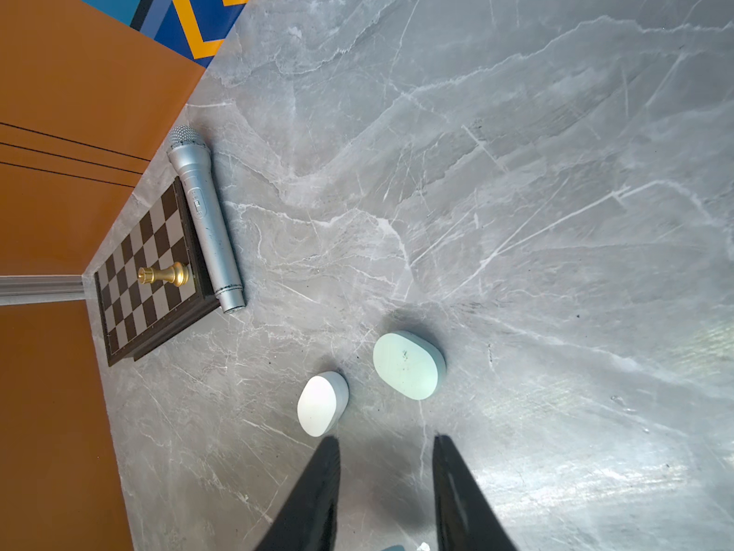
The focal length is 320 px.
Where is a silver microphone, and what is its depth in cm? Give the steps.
Location: (188, 150)
Endpoints: (178, 125), (241, 307)
Apparent span = √((241 − 178)² + (307 − 125)²) = 193 px
True span ≈ 23.2 cm
Distance = focal length × true span / apparent span = 320 × 23.2 / 193 = 38.5 cm
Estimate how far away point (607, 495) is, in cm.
20.0
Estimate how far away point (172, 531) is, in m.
0.497
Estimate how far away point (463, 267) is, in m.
0.247
